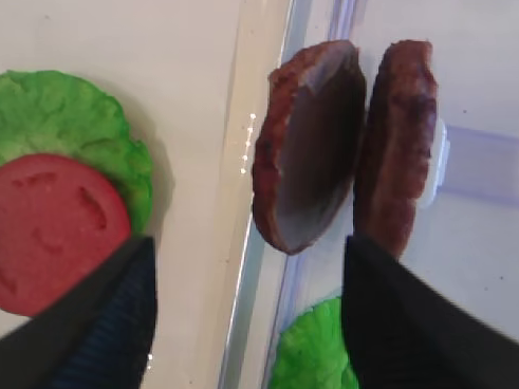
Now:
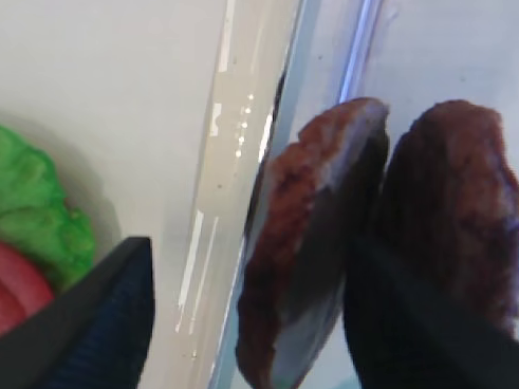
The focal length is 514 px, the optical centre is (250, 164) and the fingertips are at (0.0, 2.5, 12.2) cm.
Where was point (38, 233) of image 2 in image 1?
[111, 158]
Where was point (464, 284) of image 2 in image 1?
[395, 140]
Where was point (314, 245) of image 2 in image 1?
[300, 129]
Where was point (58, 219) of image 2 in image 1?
[126, 147]
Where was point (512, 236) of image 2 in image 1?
[423, 105]
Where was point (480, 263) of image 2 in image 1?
[403, 123]
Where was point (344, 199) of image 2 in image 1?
[324, 105]
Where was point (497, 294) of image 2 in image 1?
[415, 142]
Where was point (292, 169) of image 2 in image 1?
[283, 74]
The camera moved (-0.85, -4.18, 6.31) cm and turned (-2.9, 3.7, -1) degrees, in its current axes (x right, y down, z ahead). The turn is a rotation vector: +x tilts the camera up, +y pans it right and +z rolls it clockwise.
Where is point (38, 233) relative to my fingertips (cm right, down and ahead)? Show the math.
Match in image 1: (111, 158)
Lens distortion: small
With the camera's turn undone = (111, 158) rotated by (2.9, -3.7, 1) degrees = (75, 129)
Disparity in y = 129 - 233 = -104 px
Pixels from centre = 129 - 164 = -35 px
Depth = (focal length * move down - pixels from centre * move ahead) / disparity = (514 * (-4.18) - (-35) * 6.31) / (-104) = (-2148.52 - (-220.85)) / (-104) = -1927.67 / (-104) = 18.5 cm
Right of the camera = (x - centre x) * depth / focal length = (38 - 250) * 18.5 / 514 = -7.6 cm
Down from the camera = (y - centre y) * depth / focal length = (233 - 164) * 18.5 / 514 = 2.5 cm
From the fingertips = (right, down, depth) - fingertips = (-7.6, 2.5, 18.5) - (0.0, 2.5, 12.2) = (-7.6, 0.0, 6.3) cm
Would closing now pinch that exact spot? no
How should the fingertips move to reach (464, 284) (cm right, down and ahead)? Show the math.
Match in image 1: (395, 140)
Lens distortion: small
With the camera's turn undone = (395, 140) rotated by (2.9, -3.7, 1) degrees = (361, 117)
Disparity in y = 117 - 284 = -167 px
Pixels from centre = 117 - 164 = -47 px
Depth = (focal length * move down - pixels from centre * move ahead) / disparity = (514 * (-4.18) - (-47) * 6.31) / (-167) = (-2148.52 - (-296.57)) / (-167) = -1851.95 / (-167) = 11.1 cm
Right of the camera = (x - centre x) * depth / focal length = (464 - 250) * 11.1 / 514 = 4.6 cm
Down from the camera = (y - centre y) * depth / focal length = (284 - 164) * 11.1 / 514 = 2.6 cm
From the fingertips = (right, down, depth) - fingertips = (4.6, 2.6, 11.1) - (0.0, 2.5, 12.2) = (4.6, 0.1, -1.1) cm
Would closing now pinch that exact spot? maybe
